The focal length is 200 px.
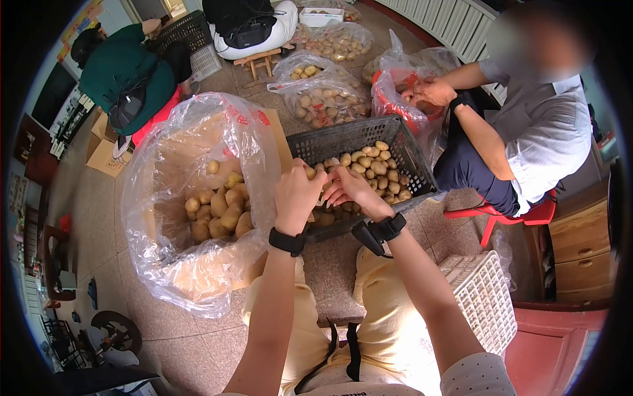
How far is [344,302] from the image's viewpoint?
2.553 feet

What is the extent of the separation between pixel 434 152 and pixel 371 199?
2.672ft

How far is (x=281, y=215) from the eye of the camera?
0.303m

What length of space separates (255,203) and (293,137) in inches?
13.59

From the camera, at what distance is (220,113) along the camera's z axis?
487mm

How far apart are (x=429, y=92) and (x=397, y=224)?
433mm

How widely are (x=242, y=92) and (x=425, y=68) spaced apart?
3.445ft

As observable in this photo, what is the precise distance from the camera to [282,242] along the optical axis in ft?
0.943

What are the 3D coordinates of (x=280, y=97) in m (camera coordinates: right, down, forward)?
(-0.198, -0.632, 1.023)

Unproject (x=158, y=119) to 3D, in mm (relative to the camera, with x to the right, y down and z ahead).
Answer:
(-784, -447, 717)

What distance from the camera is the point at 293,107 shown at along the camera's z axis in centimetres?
95.8

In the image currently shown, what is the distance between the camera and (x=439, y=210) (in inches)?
33.99

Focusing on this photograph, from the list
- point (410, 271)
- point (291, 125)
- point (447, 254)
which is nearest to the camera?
point (410, 271)

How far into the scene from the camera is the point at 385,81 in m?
0.668

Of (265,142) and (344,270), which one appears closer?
(265,142)

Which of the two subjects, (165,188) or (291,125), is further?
(291,125)

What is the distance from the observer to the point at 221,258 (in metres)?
0.394

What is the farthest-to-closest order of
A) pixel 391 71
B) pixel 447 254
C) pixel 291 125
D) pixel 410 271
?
1. pixel 291 125
2. pixel 447 254
3. pixel 391 71
4. pixel 410 271

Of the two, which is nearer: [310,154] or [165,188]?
[165,188]

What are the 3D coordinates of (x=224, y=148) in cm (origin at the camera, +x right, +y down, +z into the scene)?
(-28.5, -18.9, 57.5)

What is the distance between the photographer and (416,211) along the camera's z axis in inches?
34.30

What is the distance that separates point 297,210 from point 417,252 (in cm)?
20.4

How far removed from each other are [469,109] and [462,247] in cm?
72.2
